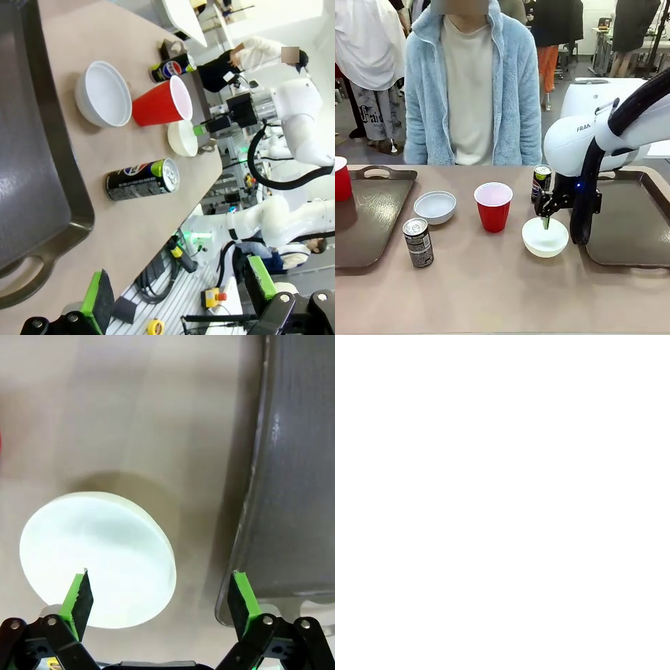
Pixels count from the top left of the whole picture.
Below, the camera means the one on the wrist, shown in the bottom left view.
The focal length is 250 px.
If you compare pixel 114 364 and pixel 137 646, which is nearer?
pixel 114 364

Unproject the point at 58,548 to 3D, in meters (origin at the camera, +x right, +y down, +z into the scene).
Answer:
(-0.072, 0.030, 0.155)

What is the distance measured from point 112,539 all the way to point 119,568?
0.87 inches

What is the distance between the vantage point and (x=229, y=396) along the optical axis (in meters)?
0.164

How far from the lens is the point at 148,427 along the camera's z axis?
17.4 centimetres

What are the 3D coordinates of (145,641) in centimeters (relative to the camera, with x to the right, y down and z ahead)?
(-2.4, 16.2, 26.5)

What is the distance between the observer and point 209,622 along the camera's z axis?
0.249 meters

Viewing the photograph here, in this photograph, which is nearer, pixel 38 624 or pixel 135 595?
pixel 38 624

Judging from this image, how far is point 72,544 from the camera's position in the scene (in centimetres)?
15.4

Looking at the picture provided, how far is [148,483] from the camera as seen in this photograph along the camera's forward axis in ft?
0.623

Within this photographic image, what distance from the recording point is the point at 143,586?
0.164 metres

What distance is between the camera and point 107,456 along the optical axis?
182mm

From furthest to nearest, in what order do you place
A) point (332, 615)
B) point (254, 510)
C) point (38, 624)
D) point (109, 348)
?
point (332, 615) → point (254, 510) → point (109, 348) → point (38, 624)

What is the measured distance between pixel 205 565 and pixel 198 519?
4.7cm

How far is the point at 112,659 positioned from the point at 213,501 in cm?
24.9

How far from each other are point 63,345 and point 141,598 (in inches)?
7.52

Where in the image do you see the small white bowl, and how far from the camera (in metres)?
(97,558), 0.158 metres

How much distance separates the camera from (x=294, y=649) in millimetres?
80
